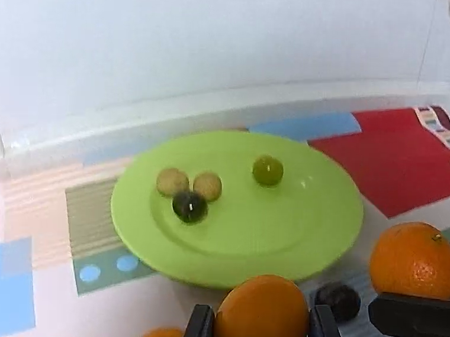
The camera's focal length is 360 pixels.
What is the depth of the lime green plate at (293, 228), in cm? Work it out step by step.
Actual span ≈ 21.6 cm
Edges: (113, 223), (358, 192)
Apparent span = √((358 - 113)² + (223 - 192)²) = 247 px
Distance from the camera = focal length · actual span / apparent span = 360 · 21.6 / 247 = 31.5 cm
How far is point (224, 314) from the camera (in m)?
0.117
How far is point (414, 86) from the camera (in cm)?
52.3
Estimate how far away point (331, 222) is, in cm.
30.3
